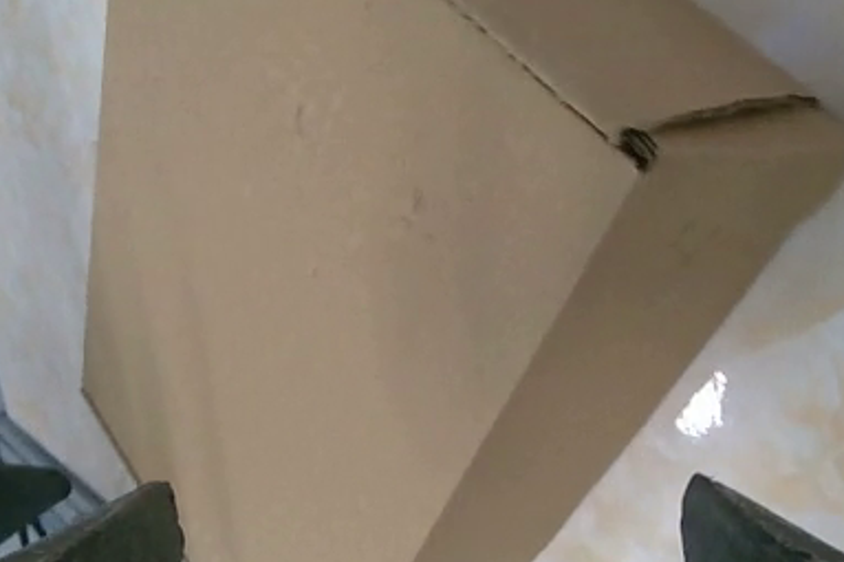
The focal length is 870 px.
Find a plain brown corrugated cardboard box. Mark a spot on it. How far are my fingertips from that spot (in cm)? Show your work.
Where the fingertips would meet: pixel (432, 499), depth ≈ 14.9 cm
Plain brown corrugated cardboard box: pixel (446, 181), depth ≈ 16.4 cm
Ahead = object depth − fingertip depth = 16.4 − 14.9 = 1.5 cm
Right of the fingertips ≈ 0.2 cm
Down from the fingertips ≈ -5.8 cm
Total distance = √(ahead² + right² + down²) = √(1.5² + 0.2² + (-5.8)²) = 6.0 cm
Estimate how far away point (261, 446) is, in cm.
25.7
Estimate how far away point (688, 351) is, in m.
0.204
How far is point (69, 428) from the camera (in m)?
0.620
